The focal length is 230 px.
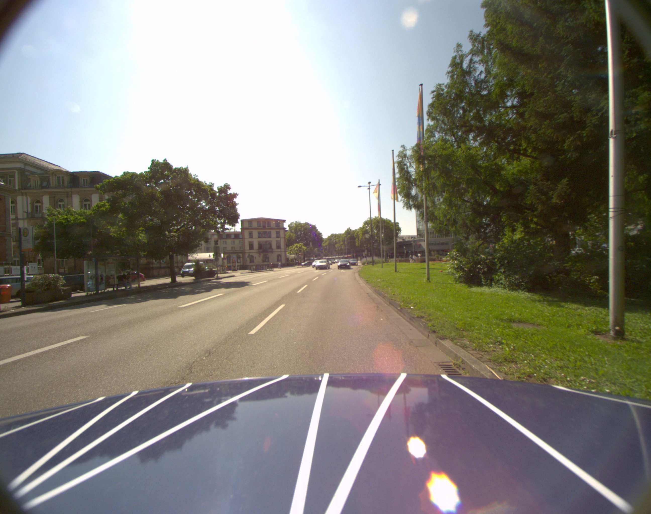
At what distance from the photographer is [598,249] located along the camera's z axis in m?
11.1

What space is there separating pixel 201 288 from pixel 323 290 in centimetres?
961

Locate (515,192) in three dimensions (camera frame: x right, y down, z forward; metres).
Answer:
(6.59, -2.34, 7.98)

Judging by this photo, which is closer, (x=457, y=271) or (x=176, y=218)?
(x=457, y=271)

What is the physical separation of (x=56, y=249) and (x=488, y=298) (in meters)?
42.1

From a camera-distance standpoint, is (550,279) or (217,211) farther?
(217,211)

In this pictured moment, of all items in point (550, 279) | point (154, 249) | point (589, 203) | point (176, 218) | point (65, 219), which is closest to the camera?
point (589, 203)

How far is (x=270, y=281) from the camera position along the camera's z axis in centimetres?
1737

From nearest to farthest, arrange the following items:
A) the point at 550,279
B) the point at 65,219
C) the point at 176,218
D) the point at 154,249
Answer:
the point at 550,279, the point at 176,218, the point at 154,249, the point at 65,219

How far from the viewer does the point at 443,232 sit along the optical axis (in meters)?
14.9

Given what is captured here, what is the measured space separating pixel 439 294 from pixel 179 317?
8809 millimetres

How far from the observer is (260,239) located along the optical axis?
75.1 m

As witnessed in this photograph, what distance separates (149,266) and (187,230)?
23.7 m

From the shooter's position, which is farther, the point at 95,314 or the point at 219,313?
the point at 95,314

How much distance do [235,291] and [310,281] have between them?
5.66m

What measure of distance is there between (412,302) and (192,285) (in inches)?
716

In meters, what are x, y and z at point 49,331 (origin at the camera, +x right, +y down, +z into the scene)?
(-7.72, 2.00, 6.36)

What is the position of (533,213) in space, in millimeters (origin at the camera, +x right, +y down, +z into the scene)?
(6195, -1378, 6859)

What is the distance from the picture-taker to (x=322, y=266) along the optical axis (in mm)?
33735

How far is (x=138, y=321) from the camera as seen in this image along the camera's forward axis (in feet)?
22.4

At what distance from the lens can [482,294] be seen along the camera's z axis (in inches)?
319

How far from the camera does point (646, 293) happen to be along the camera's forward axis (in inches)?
249

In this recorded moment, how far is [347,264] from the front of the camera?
3365 cm
